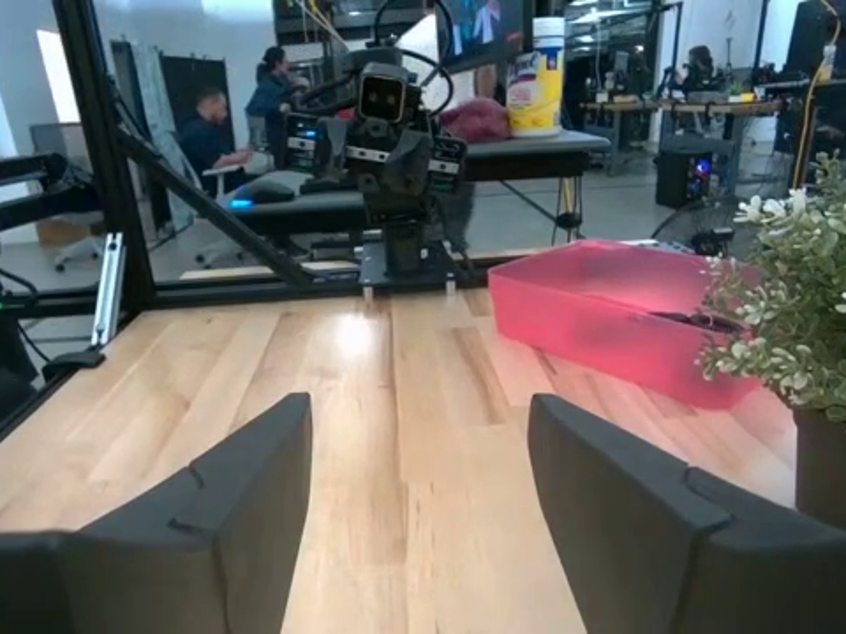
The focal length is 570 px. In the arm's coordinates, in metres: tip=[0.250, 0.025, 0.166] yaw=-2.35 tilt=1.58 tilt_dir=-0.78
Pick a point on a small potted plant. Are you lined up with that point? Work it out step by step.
Small potted plant: pixel (838, 307)
Where the gripper would land, going straight down: below the picture
Error right in the picture ≈ 0.178 m
Error up in the picture ≈ 0.123 m
Picture right, in the arm's axes = (cos(yaw), sin(yaw)) = (cos(-2.35), sin(-2.35)) = (-0.703, -0.711)
Picture up, in the arm's axes = (-sin(yaw), cos(yaw)) = (0.711, -0.703)
Move = error right * picture right + error up * picture up = 0.178 * (-0.703, -0.711) + 0.123 * (0.711, -0.703) = (-0.038, -0.213) m
Target = tip + move = (0.250, 0.025) + (-0.038, -0.213) = (0.212, -0.188) m
Distance to move = sqrt((-0.038)^2 + (-0.213)^2) = 0.216 m
Lined up (within 0.02 m)? 0.216 >= 0.02, so no
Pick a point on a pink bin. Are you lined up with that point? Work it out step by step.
Pink bin: pixel (642, 349)
Where the gripper would land, going straight down: below the picture
Error right in the picture ≈ 0.204 m
Error up in the picture ≈ 0.336 m
Picture right, in the arm's axes = (cos(yaw), sin(yaw)) = (cos(-2.35), sin(-2.35)) = (-0.703, -0.711)
Picture up, in the arm's axes = (-sin(yaw), cos(yaw)) = (0.711, -0.703)
Move = error right * picture right + error up * picture up = 0.204 * (-0.703, -0.711) + 0.336 * (0.711, -0.703) = (0.095, -0.381) m
Target = tip + move = (0.250, 0.025) + (0.095, -0.381) = (0.345, -0.356) m
Distance to move = sqrt(0.095^2 + (-0.381)^2) = 0.393 m
Lined up (within 0.02 m)? 0.393 >= 0.02, so no
